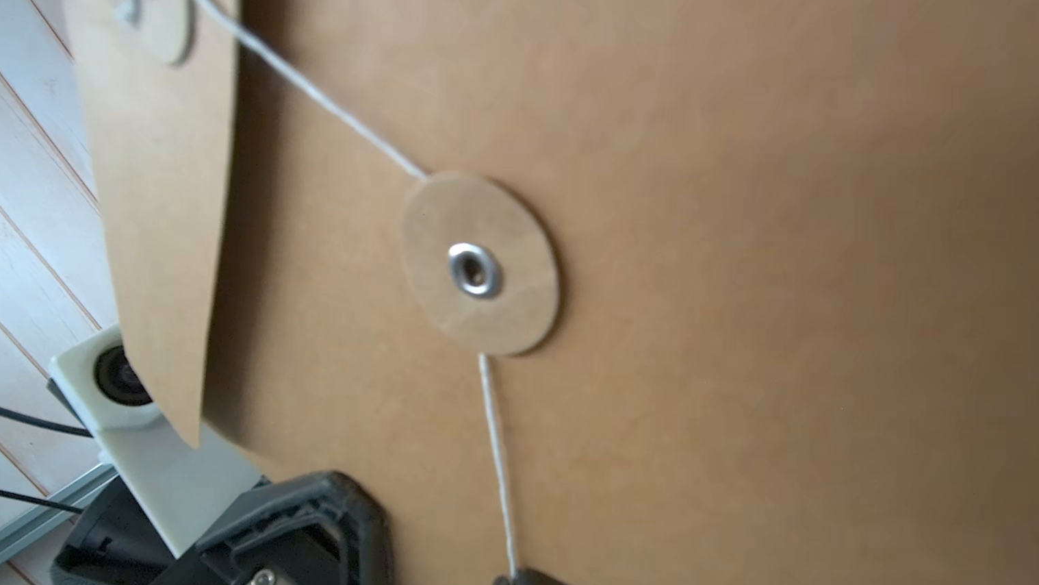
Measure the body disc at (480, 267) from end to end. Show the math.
True span ≈ 2.5 cm
Edges: (466, 174), (494, 354)
Span in pixels = √((494 − 466)² + (354 − 174)²) = 182 px
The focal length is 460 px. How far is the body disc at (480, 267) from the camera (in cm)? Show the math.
Depth = focal length × true span / span in pixels = 460 × 2.5 / 182 = 6.3 cm
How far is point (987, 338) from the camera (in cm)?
3.7
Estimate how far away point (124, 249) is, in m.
0.112
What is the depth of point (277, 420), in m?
0.130
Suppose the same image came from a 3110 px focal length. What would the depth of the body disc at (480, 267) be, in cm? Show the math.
Depth = focal length × true span / span in pixels = 3110 × 2.5 / 182 = 42.7 cm
